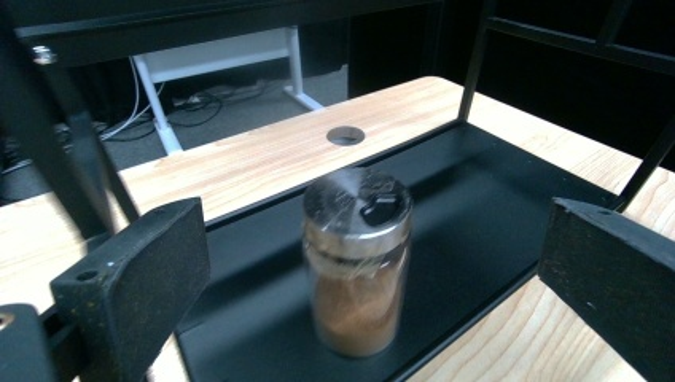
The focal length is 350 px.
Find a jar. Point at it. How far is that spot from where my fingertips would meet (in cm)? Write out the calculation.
Where the fingertips would meet: at (368, 211), depth: about 11.2 cm
Jar: at (357, 261), depth: about 16.2 cm
Forward = object depth - fingertip depth = 16.2 - 11.2 = 5.0 cm
Right of the fingertips: about 0.0 cm
Down from the fingertips: about 2.7 cm
Total distance = sqrt(forward^2 + right^2 + down^2) = sqrt(5.0^2 + 0.0^2 + 2.7^2) = 5.7 cm
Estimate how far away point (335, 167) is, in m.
0.39
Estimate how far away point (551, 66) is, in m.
0.75
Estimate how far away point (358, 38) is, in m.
1.52
